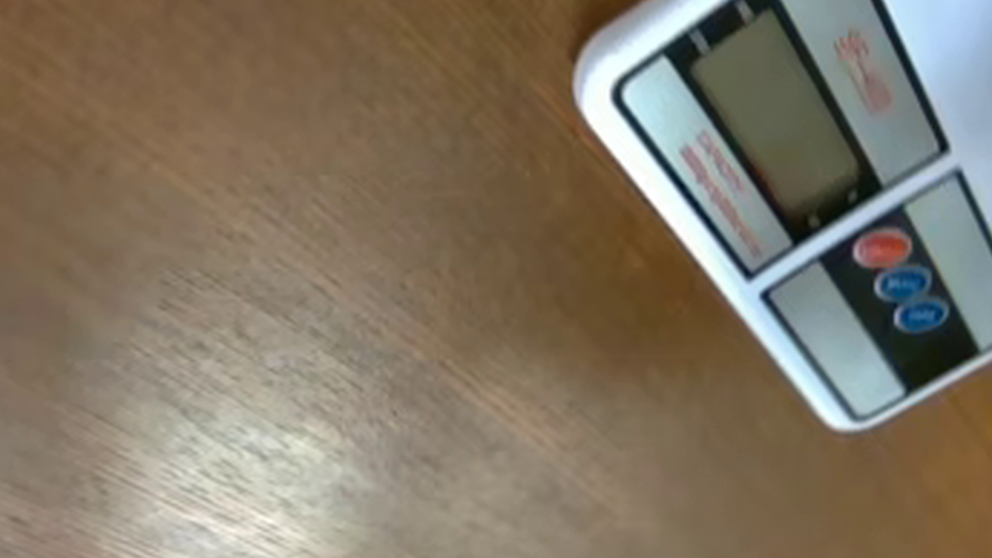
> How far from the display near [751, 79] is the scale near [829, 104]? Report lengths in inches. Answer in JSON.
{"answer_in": 0.8}
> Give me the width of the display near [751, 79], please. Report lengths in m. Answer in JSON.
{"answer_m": 0.021}
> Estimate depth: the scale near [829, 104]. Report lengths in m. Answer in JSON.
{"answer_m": 0.207}
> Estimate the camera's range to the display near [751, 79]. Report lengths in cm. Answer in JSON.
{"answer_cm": 19.9}
